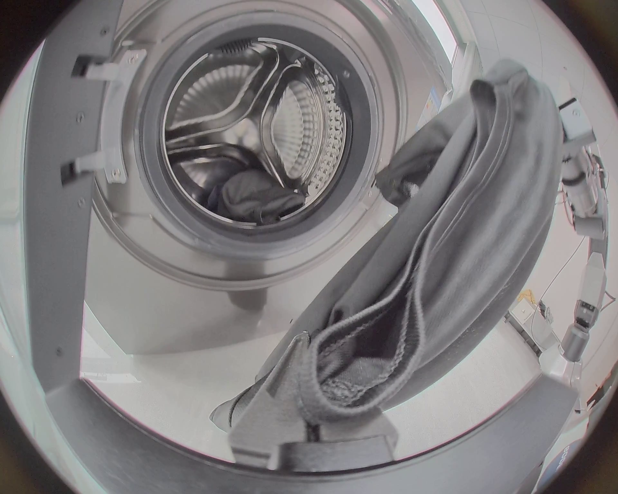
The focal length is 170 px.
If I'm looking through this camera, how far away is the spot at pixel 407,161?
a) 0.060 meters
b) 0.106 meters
b)
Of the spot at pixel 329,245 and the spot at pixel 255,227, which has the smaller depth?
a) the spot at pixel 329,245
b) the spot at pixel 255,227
b)
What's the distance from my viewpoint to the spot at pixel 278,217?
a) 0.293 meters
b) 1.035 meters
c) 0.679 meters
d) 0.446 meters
a)
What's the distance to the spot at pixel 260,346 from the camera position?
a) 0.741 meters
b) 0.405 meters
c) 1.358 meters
b)
